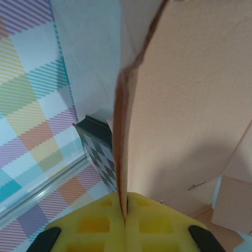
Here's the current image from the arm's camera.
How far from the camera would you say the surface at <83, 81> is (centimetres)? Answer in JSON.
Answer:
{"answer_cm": 42.2}
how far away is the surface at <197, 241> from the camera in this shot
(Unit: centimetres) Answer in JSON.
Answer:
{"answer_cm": 5.5}
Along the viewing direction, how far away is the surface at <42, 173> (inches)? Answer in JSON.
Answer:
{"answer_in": 29.9}
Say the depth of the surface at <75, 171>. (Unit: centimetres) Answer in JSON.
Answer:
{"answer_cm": 86.8}
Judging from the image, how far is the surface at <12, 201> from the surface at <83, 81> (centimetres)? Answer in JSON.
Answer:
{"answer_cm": 59.3}
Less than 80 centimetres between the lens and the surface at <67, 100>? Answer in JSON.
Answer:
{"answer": true}
